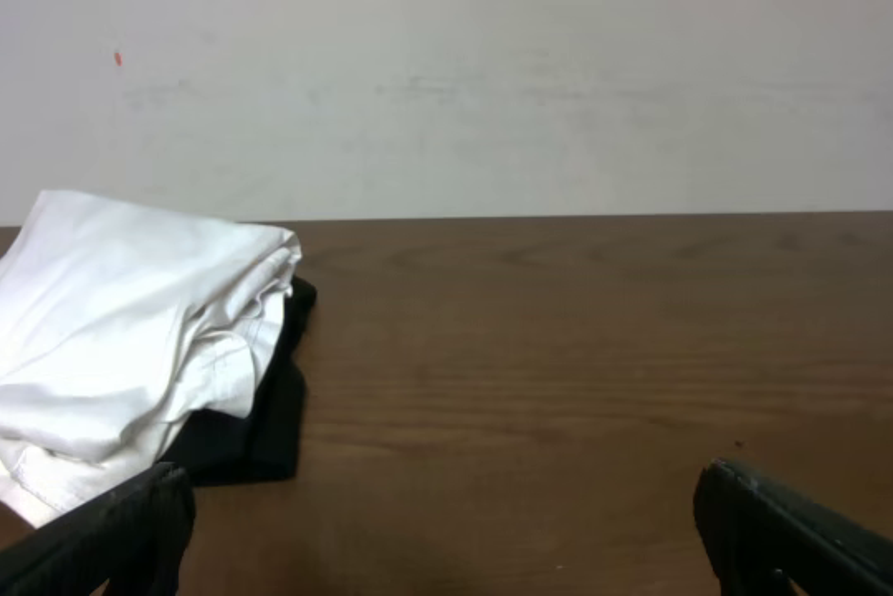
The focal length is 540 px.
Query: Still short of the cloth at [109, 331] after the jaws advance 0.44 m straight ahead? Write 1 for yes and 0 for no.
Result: 0
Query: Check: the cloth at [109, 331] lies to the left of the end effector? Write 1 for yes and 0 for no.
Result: 1
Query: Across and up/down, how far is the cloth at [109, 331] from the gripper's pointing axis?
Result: 0.182 m left, then 0.071 m down
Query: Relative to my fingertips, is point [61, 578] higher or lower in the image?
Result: lower
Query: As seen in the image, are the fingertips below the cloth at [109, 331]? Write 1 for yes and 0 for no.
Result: 1
